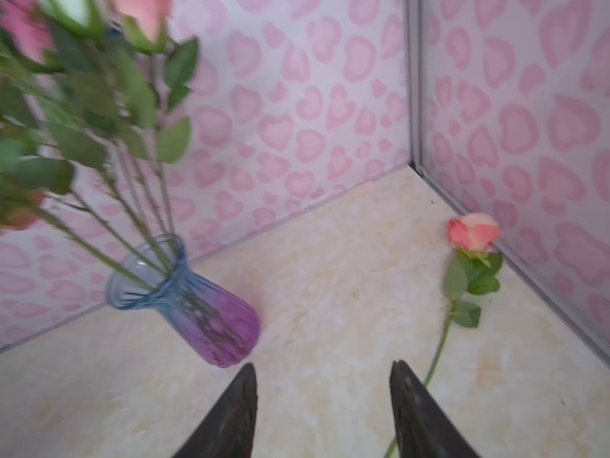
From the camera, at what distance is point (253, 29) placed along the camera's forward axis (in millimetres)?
425

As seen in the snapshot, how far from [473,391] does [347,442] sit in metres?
0.174

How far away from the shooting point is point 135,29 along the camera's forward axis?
0.245 metres

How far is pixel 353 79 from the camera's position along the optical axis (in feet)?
1.639

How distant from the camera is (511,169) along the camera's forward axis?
38.7cm

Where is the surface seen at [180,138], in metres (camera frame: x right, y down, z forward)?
(-0.139, -0.096, 0.300)

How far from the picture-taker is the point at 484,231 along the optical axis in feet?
1.263

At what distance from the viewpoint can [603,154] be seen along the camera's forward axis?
0.861 feet

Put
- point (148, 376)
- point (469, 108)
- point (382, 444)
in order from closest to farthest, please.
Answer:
point (382, 444), point (469, 108), point (148, 376)

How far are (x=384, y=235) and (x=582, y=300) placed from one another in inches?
11.99

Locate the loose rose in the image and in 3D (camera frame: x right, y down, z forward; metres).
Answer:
[474, 233], at (0.270, 0.007, 0.390)

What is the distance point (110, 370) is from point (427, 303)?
611mm

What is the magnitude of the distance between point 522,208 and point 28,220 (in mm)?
667

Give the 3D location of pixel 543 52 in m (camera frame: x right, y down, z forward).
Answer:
(0.282, -0.195, 0.284)

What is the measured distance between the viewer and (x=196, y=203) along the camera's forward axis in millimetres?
591

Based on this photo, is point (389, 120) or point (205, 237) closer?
point (389, 120)

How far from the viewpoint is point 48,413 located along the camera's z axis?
51.5 cm

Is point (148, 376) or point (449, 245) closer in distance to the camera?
point (449, 245)
